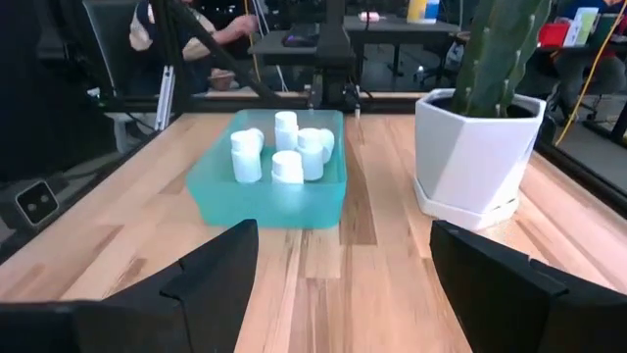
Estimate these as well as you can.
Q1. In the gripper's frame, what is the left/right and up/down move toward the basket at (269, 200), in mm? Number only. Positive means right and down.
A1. -68, 97

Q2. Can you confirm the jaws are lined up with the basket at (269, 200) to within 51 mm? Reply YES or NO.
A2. NO

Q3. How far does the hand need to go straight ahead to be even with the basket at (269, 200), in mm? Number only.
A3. 234

